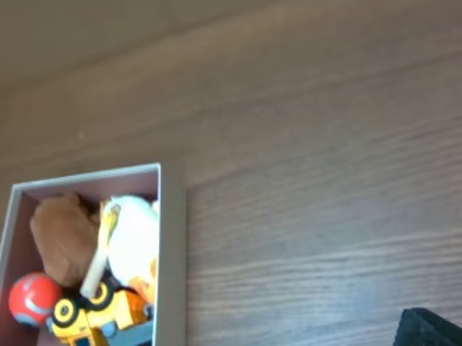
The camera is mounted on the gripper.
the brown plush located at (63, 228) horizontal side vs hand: Left
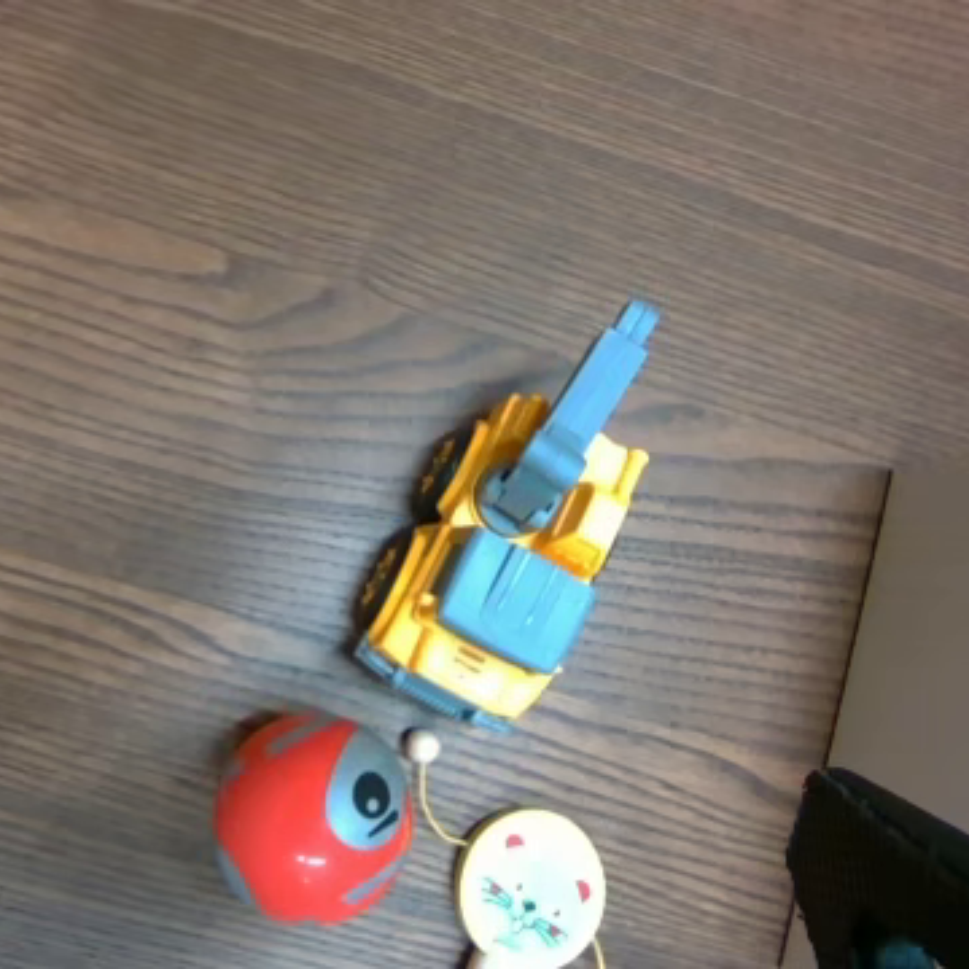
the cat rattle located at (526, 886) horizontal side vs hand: Right
